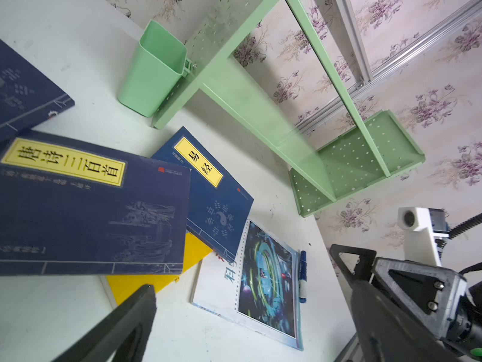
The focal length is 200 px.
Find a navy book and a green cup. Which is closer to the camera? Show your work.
Navy book: at (77, 207), depth: about 19.8 cm
Green cup: at (158, 64), depth: about 27.3 cm
Depths: 19.8 < 27.3
Answer: navy book
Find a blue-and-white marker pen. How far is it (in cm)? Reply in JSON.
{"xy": [302, 258], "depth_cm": 53.1}
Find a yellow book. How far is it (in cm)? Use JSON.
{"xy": [123, 284], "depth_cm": 20.5}
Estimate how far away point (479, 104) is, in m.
0.620
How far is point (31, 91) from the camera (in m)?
0.213
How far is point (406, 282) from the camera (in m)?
0.231
